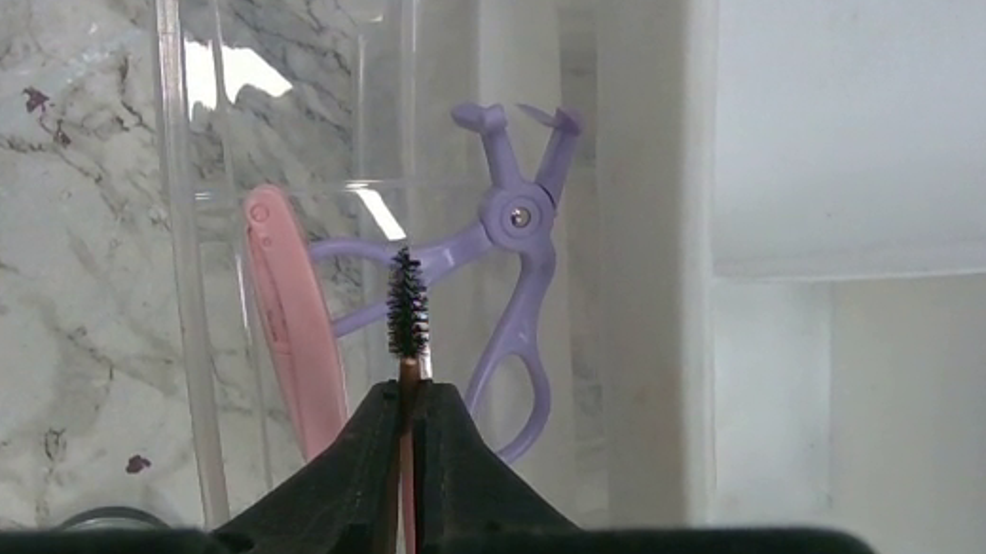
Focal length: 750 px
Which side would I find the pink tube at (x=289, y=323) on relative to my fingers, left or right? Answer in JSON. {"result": "left"}
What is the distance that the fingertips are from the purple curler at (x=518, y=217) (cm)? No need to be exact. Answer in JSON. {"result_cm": 6}
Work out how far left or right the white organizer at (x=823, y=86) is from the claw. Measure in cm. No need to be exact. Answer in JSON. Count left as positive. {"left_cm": -9}
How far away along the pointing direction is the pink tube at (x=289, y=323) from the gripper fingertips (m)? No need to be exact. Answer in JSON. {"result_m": 0.03}
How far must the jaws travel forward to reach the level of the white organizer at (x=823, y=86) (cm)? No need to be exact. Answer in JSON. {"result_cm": 6}
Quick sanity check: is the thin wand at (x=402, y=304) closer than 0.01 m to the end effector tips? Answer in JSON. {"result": false}
